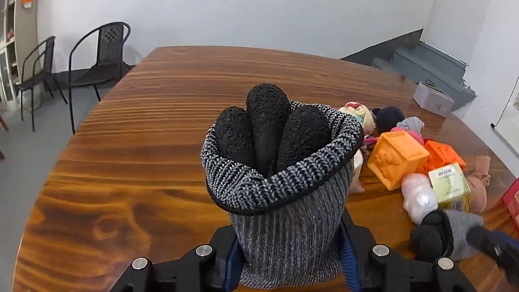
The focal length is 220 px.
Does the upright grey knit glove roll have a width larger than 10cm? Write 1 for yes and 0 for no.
0
